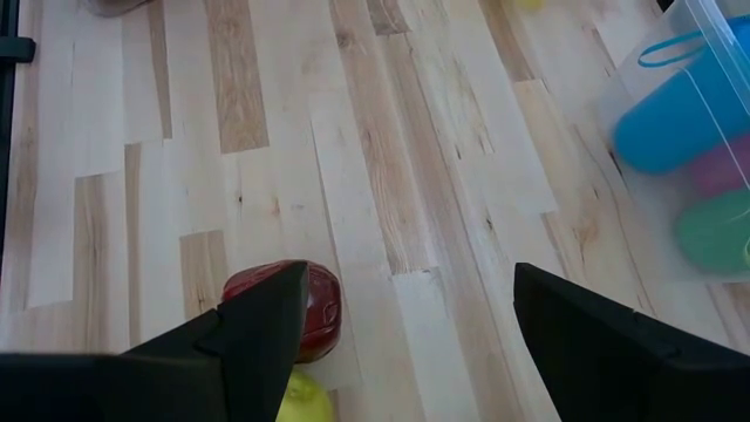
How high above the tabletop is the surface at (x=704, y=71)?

12.2 centimeters

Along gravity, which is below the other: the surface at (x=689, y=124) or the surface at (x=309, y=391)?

The surface at (x=309, y=391)

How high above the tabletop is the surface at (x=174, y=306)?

0.0 centimeters

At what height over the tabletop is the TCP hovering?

22.9 centimeters

